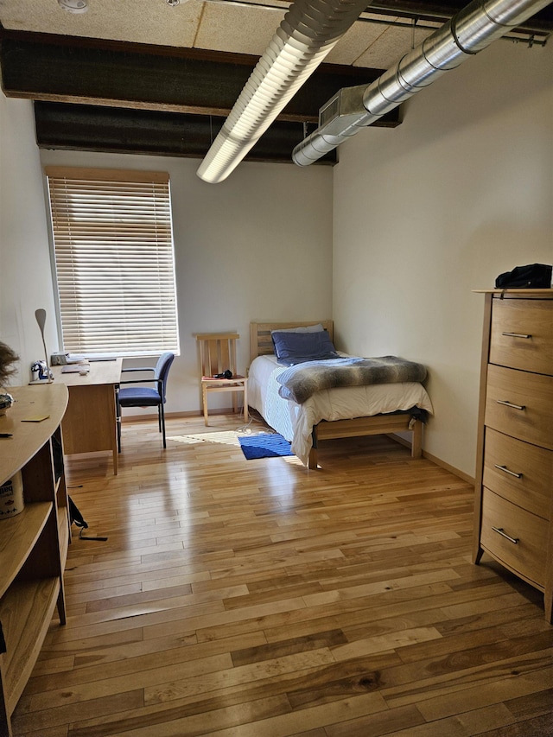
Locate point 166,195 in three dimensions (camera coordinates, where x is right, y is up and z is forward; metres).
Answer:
(-1.17, 1.83, 4.98)

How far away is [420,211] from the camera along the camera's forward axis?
12.5 ft

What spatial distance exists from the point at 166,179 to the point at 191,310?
4.54 feet

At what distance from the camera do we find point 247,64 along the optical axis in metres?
3.34

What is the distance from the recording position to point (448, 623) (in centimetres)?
198

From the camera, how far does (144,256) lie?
16.5 ft

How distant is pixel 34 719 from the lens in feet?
5.12

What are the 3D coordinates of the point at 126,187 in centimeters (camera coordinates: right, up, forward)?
(-155, 187, 486)

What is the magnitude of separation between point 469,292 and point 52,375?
319cm

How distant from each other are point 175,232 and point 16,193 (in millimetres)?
1861

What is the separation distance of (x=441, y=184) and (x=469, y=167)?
1.06 ft

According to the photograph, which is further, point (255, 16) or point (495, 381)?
point (255, 16)

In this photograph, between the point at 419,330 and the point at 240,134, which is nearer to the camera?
the point at 240,134

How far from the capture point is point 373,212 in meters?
4.56

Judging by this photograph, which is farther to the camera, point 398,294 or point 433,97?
point 398,294

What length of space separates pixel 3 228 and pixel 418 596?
3.16m

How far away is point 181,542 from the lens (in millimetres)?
2654

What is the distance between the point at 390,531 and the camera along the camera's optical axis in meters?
2.74

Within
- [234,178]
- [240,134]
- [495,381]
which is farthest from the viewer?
[234,178]

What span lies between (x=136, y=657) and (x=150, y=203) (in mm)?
4314

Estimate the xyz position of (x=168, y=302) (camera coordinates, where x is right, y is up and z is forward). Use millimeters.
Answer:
(-1190, 721, 5156)

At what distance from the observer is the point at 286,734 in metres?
1.50

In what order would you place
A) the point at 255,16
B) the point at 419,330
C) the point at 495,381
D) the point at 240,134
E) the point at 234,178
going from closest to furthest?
1. the point at 495,381
2. the point at 255,16
3. the point at 240,134
4. the point at 419,330
5. the point at 234,178
